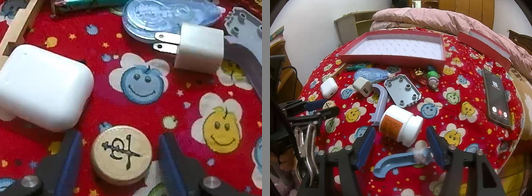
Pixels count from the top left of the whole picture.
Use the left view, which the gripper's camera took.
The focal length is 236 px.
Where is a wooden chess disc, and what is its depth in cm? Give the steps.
Pixel: (121, 153)
Endpoints: (91, 161), (152, 148)
Size in the image = sqrt((152 - 91)^2 + (161 - 148)^2) = 62 px
Actual size ≈ 3.1 cm
Depth = focal length * actual size / size in the image = 236 * 3.1 / 62 = 11.8 cm
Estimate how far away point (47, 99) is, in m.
0.117
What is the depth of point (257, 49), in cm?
16.5
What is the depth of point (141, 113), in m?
0.135
